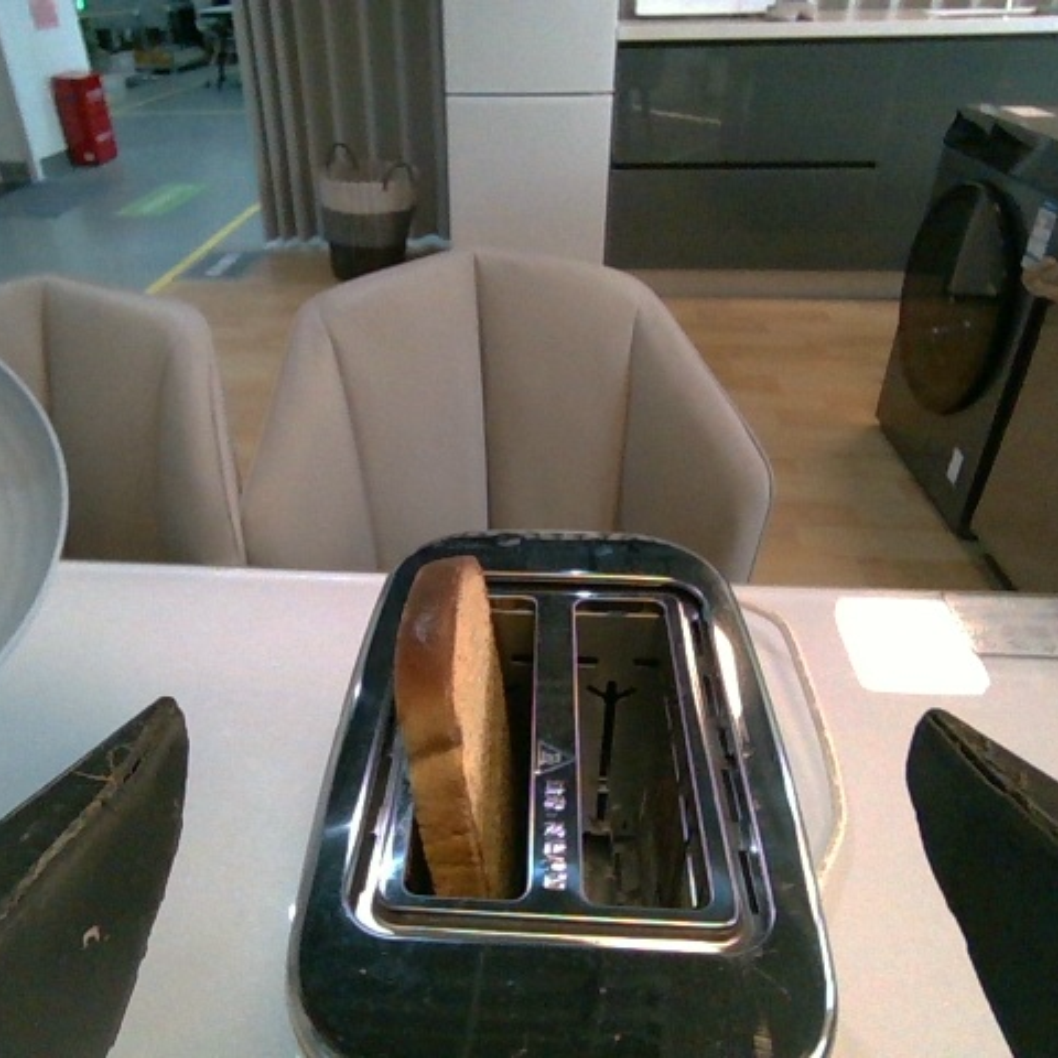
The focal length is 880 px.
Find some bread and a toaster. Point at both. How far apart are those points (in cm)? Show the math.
Bread: at (455, 730), depth: about 26.8 cm
Toaster: at (772, 884), depth: about 25.4 cm
Difference in the image plane: about 10.2 cm
Depth difference = 26.8 - 25.4 = 1.4 cm
Distance = sqrt(difference in the image plane^2 + depth difference^2) = sqrt(10.2^2 + 1.4^2) = 10.3 cm
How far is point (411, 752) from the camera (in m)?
0.271
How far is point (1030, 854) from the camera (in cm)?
8.0
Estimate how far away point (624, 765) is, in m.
0.423
